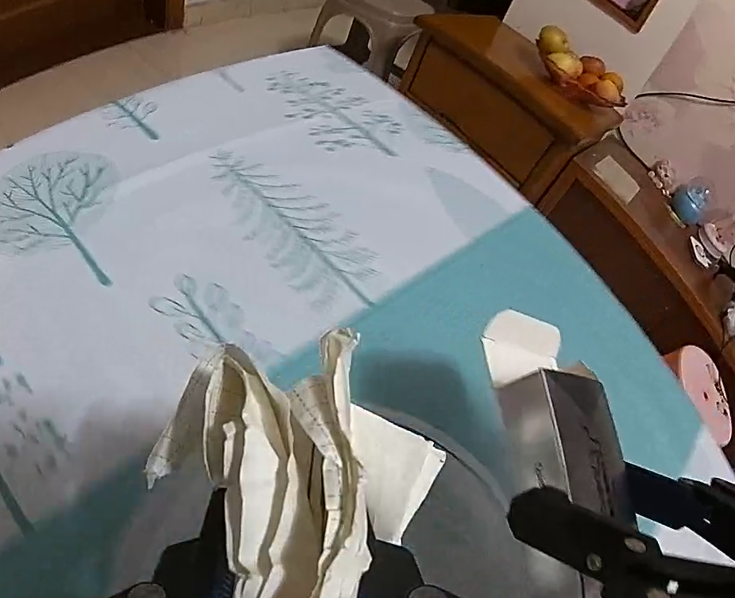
Q: The spot at pixel (404, 37) is how far from the camera?
A: 4.1 ft
Q: dist the spot at pixel (404, 37) to the spot at pixel (32, 35)?
A: 4.3 ft
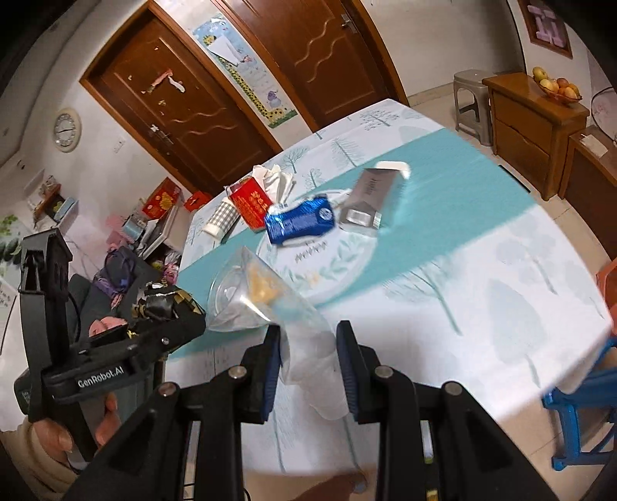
Q: The spot at pixel (391, 173) is how far from the camera?
A: 1.0 ft
Q: dist the spot at pixel (295, 277) to the spot at pixel (271, 297)?
A: 0.7 ft
